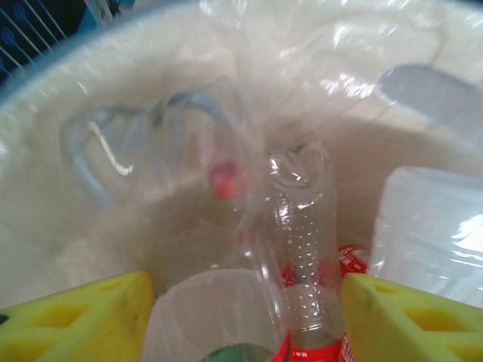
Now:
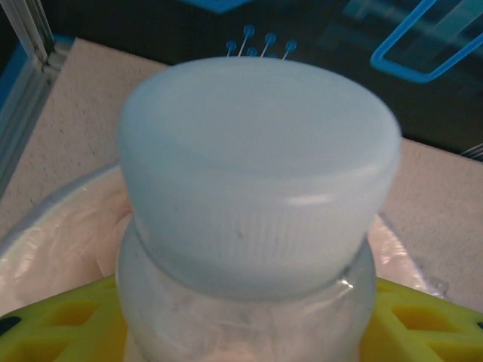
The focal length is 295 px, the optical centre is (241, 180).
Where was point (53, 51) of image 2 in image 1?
[117, 13]
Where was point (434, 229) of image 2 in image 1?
out of view
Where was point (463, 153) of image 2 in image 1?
out of view
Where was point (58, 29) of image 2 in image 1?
out of view
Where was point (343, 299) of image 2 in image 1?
moved
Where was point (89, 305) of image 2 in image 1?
moved
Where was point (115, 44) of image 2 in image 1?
out of view
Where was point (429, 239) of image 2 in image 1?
out of view
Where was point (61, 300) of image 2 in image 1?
moved
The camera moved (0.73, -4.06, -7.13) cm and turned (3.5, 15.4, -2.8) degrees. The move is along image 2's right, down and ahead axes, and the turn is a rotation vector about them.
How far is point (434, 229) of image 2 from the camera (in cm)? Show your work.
In image 1: out of view, so can't triangulate
Depth ~ 60.0 cm
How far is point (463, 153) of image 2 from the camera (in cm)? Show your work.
In image 1: out of view, so can't triangulate
Depth ~ 70.3 cm
